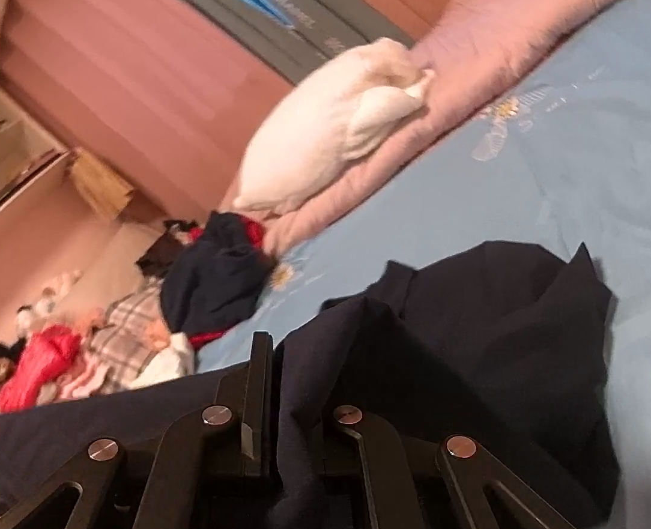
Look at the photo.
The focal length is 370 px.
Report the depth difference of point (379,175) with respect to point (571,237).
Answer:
Point (379,175) is 37.9 cm farther back.
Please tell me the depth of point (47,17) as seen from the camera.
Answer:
It's about 99.7 cm away.
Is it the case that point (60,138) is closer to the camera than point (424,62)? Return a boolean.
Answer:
false
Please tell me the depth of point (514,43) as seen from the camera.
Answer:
44.8 cm.
